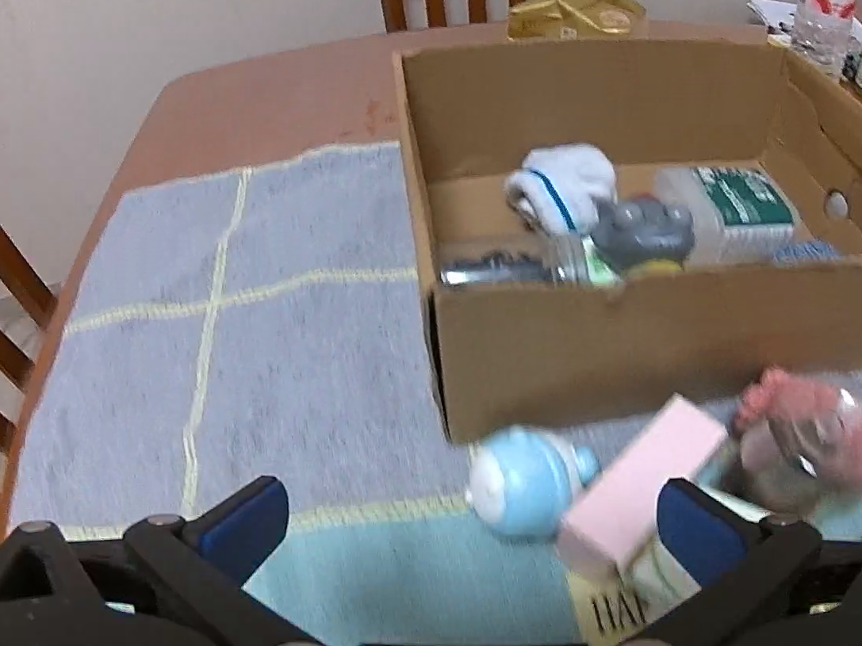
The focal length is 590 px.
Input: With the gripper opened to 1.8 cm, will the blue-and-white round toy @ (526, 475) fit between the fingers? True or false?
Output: false
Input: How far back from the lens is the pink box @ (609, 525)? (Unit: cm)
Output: 21.4
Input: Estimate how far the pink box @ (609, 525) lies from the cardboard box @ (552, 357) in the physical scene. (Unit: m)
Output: 0.069
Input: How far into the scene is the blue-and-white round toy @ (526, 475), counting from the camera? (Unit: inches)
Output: 8.8
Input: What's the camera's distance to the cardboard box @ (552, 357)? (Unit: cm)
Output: 22.9
